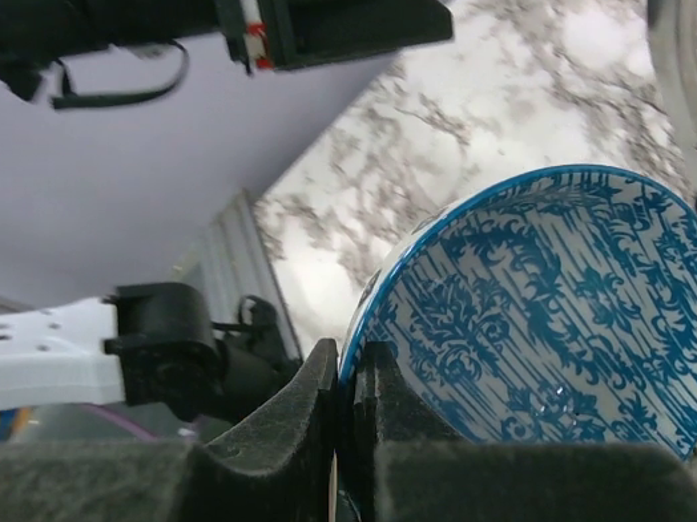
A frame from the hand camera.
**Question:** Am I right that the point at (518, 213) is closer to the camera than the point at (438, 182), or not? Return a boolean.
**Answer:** True

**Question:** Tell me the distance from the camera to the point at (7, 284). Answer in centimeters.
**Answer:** 65.1 cm.

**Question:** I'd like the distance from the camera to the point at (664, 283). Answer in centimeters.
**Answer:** 16.0 cm.

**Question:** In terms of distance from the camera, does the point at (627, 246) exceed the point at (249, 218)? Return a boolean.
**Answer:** False

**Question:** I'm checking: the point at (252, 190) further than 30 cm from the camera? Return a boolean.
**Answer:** True

